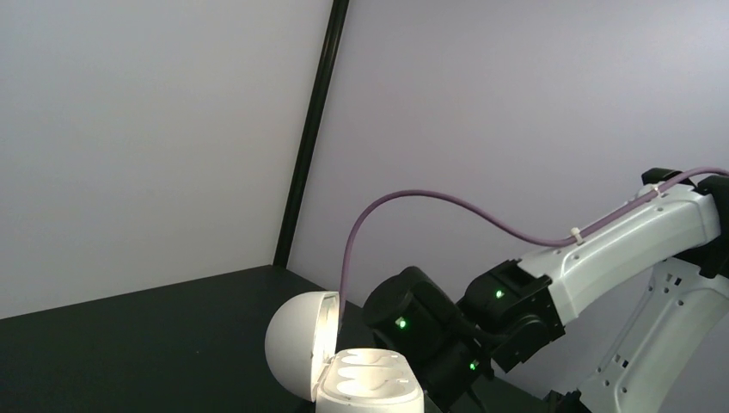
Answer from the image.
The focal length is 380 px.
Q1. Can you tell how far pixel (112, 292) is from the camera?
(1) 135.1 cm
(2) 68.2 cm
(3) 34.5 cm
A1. 2

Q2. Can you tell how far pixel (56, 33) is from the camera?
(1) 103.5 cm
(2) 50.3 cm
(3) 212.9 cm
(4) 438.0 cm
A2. 2

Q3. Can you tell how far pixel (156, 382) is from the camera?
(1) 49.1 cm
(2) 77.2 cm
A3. 1

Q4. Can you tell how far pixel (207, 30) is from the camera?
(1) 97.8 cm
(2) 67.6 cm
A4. 2

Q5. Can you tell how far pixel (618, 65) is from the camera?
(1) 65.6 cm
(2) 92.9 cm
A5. 1

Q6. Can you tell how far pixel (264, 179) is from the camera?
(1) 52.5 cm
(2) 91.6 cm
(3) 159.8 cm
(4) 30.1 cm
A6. 2

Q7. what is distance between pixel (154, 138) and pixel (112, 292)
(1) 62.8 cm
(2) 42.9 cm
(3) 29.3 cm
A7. 3

